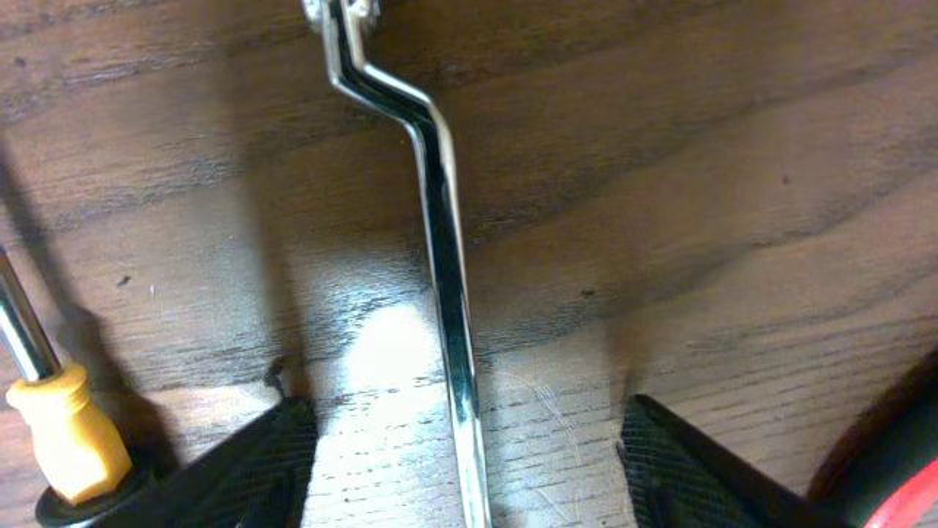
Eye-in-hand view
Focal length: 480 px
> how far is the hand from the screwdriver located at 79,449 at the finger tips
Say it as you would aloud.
Three inches.
